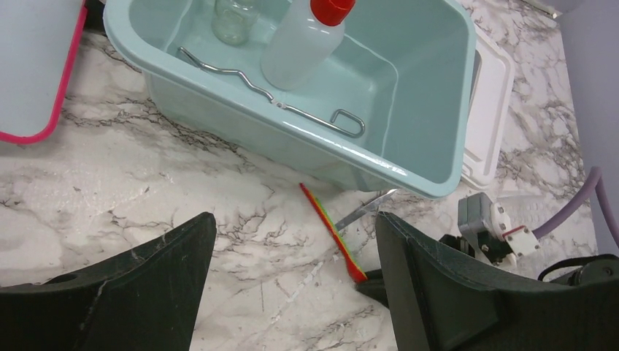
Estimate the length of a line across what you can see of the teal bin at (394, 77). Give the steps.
True size ≈ 29.1 cm
Edges: (152, 99), (468, 99)
Size in pixels = 468 − 152 = 316 px
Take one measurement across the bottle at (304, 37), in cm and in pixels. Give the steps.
True size ≈ 5.6 cm
Edges: (280, 23), (331, 53)
Size in pixels = √((331 − 280)² + (53 − 23)²) = 59 px
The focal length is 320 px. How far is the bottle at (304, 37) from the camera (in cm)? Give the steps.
Depth = focal length × true size / size in pixels = 320 × 5.6 / 59 = 30.4 cm
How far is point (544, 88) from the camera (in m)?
0.659
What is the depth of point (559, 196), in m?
0.611
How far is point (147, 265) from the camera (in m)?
0.085
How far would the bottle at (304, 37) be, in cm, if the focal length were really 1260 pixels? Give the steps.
Depth = focal length × true size / size in pixels = 1260 × 5.6 / 59 = 119.6 cm
